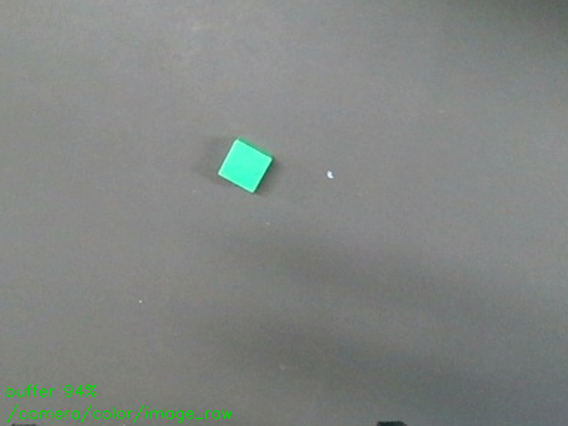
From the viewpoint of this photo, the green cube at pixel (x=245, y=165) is 20.5 inches away.
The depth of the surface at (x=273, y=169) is 21.4 inches.
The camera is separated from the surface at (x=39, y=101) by 20.7 inches.
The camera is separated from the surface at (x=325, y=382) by 23.0 inches.
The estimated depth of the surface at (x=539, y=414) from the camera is 23.4 inches.
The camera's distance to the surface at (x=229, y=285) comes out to 22.2 inches.
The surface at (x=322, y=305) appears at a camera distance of 22.4 inches.
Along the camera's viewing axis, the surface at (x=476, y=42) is 20.5 inches out.
